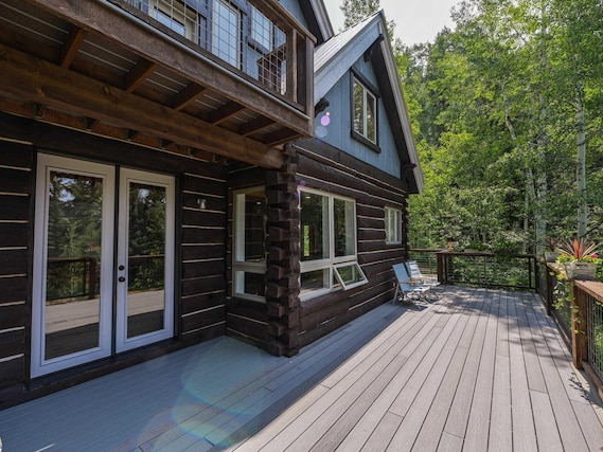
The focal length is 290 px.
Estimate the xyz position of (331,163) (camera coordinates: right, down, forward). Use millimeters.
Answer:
(447, -975, 4479)

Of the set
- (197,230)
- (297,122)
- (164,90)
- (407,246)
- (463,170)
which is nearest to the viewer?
(164,90)

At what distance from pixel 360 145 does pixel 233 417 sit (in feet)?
15.6

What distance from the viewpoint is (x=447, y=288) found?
7.75 meters

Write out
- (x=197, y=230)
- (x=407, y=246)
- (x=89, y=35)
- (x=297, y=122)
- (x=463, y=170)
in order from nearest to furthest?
(x=89, y=35)
(x=297, y=122)
(x=197, y=230)
(x=407, y=246)
(x=463, y=170)

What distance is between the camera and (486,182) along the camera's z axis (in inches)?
438

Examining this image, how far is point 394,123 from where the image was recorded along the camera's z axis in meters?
6.87

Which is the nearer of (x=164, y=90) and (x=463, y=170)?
(x=164, y=90)

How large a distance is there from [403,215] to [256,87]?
6.35m

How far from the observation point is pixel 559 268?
3750mm

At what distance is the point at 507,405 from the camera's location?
2.49 meters

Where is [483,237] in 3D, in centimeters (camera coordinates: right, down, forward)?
(711, 45, 1162)

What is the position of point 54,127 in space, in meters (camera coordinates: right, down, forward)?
(-2.23, -0.89, 2.46)

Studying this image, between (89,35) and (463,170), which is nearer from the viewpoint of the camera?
(89,35)

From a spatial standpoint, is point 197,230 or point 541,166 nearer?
point 197,230

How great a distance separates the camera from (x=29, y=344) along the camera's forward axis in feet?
7.56

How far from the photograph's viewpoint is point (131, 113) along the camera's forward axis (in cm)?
197

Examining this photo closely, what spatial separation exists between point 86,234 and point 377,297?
5060 mm

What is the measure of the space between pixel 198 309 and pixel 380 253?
4.01 meters

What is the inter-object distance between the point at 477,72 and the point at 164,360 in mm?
12007

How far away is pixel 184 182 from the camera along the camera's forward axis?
3.49m

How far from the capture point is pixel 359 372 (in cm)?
302

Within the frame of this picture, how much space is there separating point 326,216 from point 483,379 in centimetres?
272
